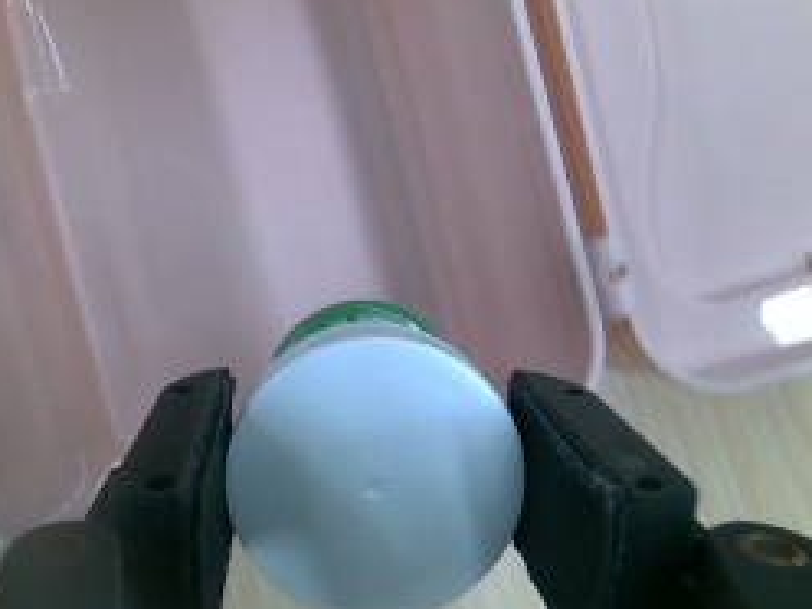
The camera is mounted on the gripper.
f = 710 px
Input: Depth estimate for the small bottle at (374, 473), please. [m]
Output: 0.089 metres
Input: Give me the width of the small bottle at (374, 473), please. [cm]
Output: 3.8 centimetres
